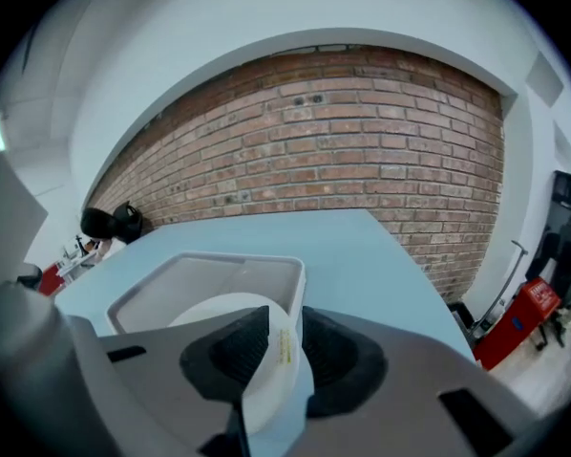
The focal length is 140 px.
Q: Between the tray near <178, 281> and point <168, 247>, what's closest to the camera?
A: The tray near <178, 281>
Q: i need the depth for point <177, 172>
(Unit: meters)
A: 0.685 m
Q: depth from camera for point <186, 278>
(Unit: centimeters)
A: 23.7 cm
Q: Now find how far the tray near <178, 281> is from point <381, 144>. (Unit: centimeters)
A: 74.1 cm
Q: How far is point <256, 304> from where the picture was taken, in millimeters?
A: 161 mm
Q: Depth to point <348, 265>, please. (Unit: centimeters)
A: 24.4 cm
